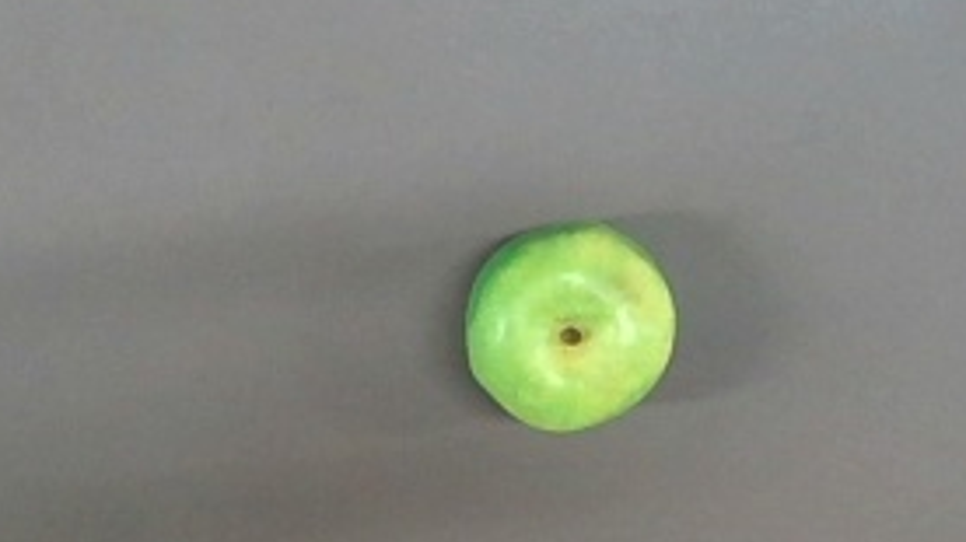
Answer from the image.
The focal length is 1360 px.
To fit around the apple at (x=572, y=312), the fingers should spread 77 millimetres.
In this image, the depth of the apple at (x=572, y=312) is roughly 499 millimetres.
